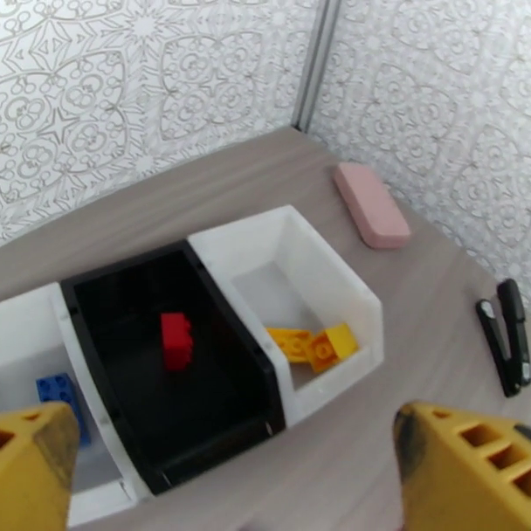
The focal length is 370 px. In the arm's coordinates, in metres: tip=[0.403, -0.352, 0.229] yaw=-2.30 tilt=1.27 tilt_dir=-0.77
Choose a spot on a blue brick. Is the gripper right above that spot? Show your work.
Blue brick: at (54, 388)
Spot straight below the gripper: (195, 500)
Error right in the image ≈ -0.125 m
Error up in the image ≈ 0.080 m
Image right, in the arm's axes = (cos(yaw), sin(yaw)) = (cos(-2.30), sin(-2.30)) = (-0.666, -0.746)
Image up, in the arm's axes = (-sin(yaw), cos(yaw)) = (0.746, -0.666)
Move = error right × image right + error up × image up = -0.125 × (-0.666, -0.746) + 0.080 × (0.746, -0.666) = (0.143, 0.040) m
Goal = tip + move = (0.403, -0.352) + (0.143, 0.040) = (0.546, -0.312) m
Distance to move = √(0.143² + 0.040²) = 0.148 m
Lined up (within 0.02 m)? 0.148 ≥ 0.02, so no
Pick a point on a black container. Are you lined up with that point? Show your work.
Black container: at (181, 423)
Spot straight below the gripper: (195, 500)
Error right in the image ≈ -0.014 m
Error up in the image ≈ 0.069 m
Image right, in the arm's axes = (cos(yaw), sin(yaw)) = (cos(-2.30), sin(-2.30)) = (-0.666, -0.746)
Image up, in the arm's axes = (-sin(yaw), cos(yaw)) = (0.746, -0.666)
Move = error right × image right + error up × image up = -0.014 × (-0.666, -0.746) + 0.069 × (0.746, -0.666) = (0.061, -0.036) m
Goal = tip + move = (0.403, -0.352) + (0.061, -0.036) = (0.464, -0.388) m
Distance to move = √(0.061² + (-0.036)²) = 0.071 m
Lined up (within 0.02 m)? 0.071 ≥ 0.02, so no
